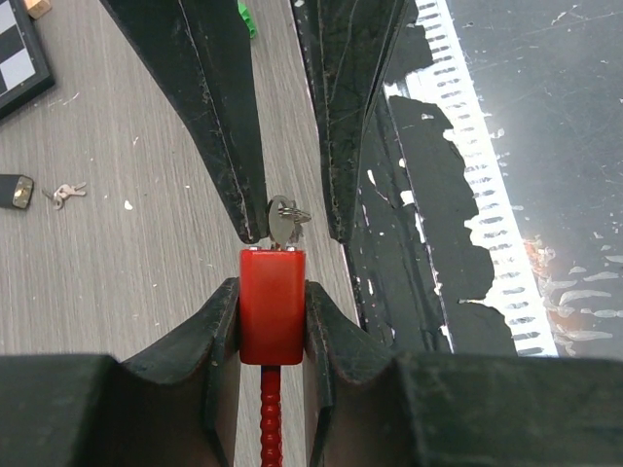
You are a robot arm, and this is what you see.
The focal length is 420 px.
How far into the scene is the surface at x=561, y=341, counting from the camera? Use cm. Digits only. 31.2
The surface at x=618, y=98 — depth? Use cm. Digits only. 33.6
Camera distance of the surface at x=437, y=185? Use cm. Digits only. 34.6
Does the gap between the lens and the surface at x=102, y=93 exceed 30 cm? yes
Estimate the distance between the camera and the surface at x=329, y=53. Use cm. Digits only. 8.2
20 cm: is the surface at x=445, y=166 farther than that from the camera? yes
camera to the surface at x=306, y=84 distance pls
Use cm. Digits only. 38.3
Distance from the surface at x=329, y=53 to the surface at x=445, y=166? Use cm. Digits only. 28.6
